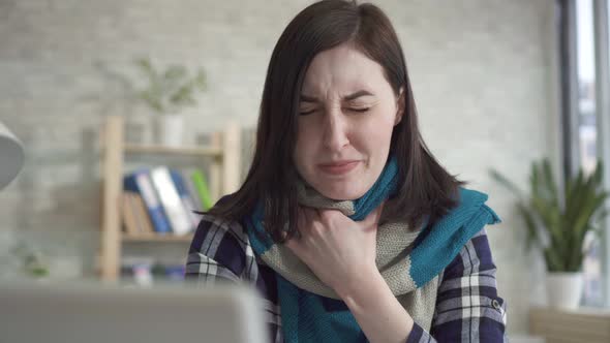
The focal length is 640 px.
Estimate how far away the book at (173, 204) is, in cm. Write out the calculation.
Edge pixels: (156, 167), (185, 234)
True span ~ 41.4 cm
Span in the image = sqrt((185 - 156)**2 + (234 - 167)**2) = 73 px
Depth = focal length * true span / span in the image = 640 * 41.4 / 73 = 363.0 cm
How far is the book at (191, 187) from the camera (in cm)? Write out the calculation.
Edge pixels: (185, 169), (198, 210)
True span ~ 24.9 cm
Span in the image = sqrt((198 - 185)**2 + (210 - 169)**2) = 43 px
Depth = focal length * true span / span in the image = 640 * 24.9 / 43 = 370.6 cm
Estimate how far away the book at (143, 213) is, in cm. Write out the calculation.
Edge pixels: (137, 193), (147, 234)
True span ~ 23.4 cm
Span in the image = sqrt((147 - 137)**2 + (234 - 193)**2) = 42 px
Depth = focal length * true span / span in the image = 640 * 23.4 / 42 = 356.6 cm
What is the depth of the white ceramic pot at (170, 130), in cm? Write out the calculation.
Edge pixels: (171, 114), (171, 146)
True span ~ 19.1 cm
Span in the image = 146 - 114 = 32 px
Depth = focal length * true span / span in the image = 640 * 19.1 / 32 = 382.0 cm
